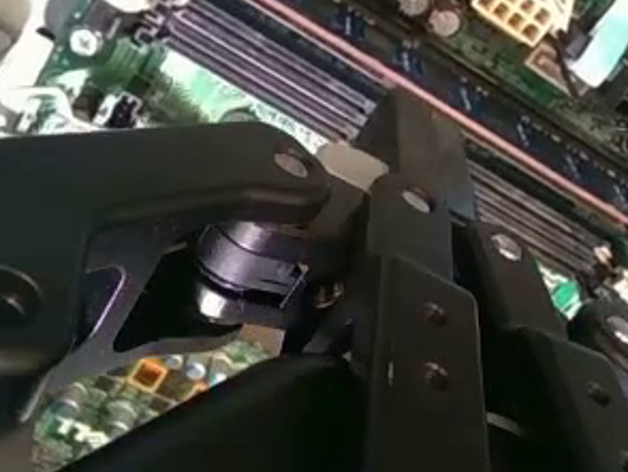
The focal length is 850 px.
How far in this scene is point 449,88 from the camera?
18.2 centimetres

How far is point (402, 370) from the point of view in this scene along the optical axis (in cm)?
8.1

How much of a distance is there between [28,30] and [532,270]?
152 mm

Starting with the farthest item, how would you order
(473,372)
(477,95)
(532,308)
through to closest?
(477,95)
(532,308)
(473,372)

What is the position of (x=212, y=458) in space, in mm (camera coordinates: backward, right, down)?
(-73, -8, 18)

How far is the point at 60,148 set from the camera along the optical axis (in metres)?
0.092

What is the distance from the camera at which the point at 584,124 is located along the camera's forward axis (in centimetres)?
21.1

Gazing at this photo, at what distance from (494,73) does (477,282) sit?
0.105 m

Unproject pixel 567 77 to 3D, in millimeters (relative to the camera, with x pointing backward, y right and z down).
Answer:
(-181, 56, -35)

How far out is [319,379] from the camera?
0.286 feet

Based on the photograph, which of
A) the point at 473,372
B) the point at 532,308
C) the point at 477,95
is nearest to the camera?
the point at 473,372

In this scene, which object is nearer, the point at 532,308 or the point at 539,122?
the point at 532,308

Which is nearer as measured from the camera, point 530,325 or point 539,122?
point 530,325

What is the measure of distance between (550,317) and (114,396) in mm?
188

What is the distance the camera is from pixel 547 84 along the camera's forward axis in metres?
0.204

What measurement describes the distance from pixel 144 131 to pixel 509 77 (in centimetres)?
12.7

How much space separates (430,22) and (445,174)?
0.220 ft

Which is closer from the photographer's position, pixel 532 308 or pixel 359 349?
pixel 359 349

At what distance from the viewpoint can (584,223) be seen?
0.221 meters

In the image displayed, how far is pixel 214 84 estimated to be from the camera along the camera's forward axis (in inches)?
8.29

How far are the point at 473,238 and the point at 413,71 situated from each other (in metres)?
0.069

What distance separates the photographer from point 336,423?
0.271 ft

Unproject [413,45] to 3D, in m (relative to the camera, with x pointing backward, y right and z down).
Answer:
(-0.189, 0.023, -0.043)
